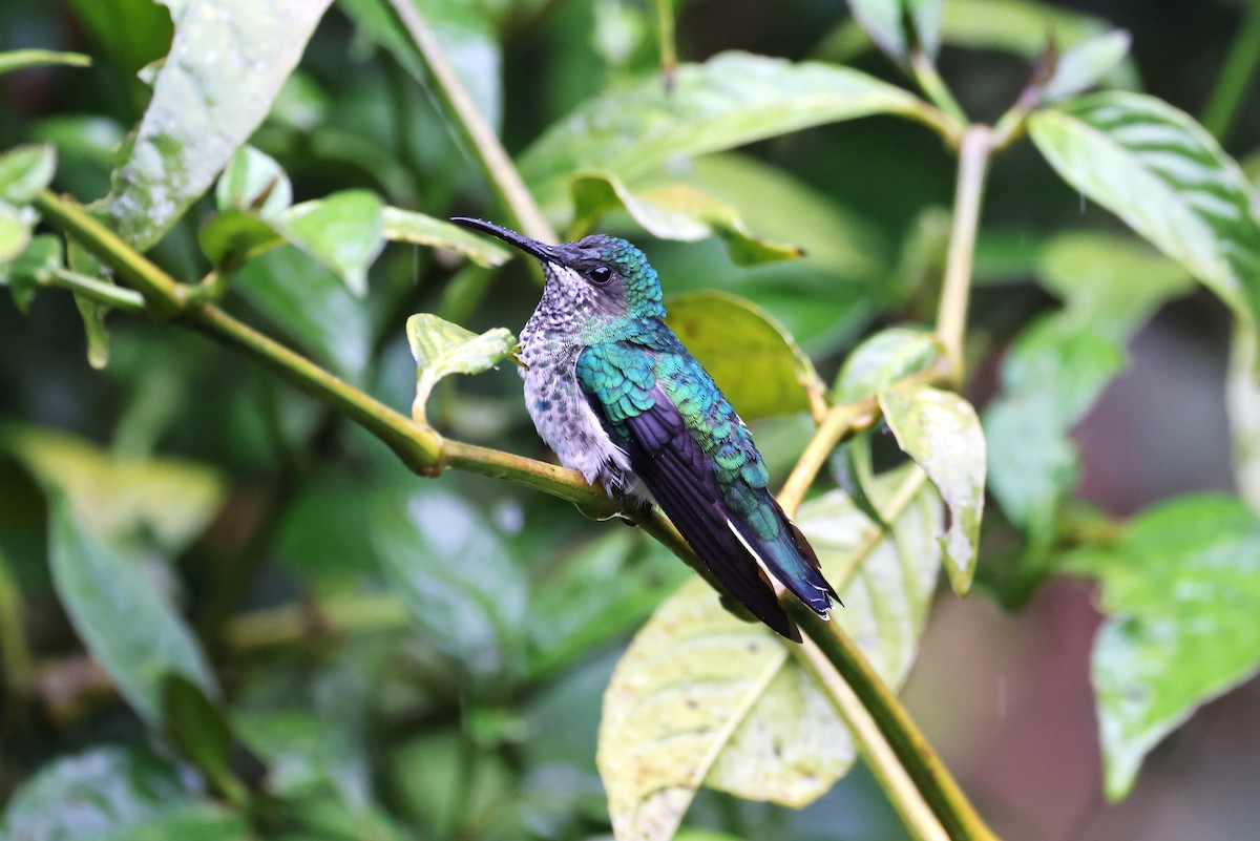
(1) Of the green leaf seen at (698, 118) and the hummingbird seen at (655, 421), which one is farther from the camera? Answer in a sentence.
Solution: Of the hummingbird seen at (655, 421) and the green leaf seen at (698, 118), the one with the larger depth is the green leaf.
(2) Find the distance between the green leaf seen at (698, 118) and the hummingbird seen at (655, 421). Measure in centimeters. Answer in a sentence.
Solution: The segment joining the green leaf seen at (698, 118) and the hummingbird seen at (655, 421) has a length of 13.2 centimeters.
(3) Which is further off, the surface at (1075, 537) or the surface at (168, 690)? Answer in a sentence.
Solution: Between the surface at (168, 690) and the surface at (1075, 537), the one that lies farther from the camera is the surface at (1075, 537).
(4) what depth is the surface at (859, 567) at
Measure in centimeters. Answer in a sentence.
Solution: The surface at (859, 567) is at a depth of 40.5 centimeters.
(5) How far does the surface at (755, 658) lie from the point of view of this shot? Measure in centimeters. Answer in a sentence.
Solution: The estimated depth of the surface at (755, 658) from the camera is 38.1 centimeters.
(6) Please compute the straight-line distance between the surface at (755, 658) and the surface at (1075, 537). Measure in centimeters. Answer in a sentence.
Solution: The distance separating the surface at (755, 658) and the surface at (1075, 537) is roughly 20.9 centimeters.
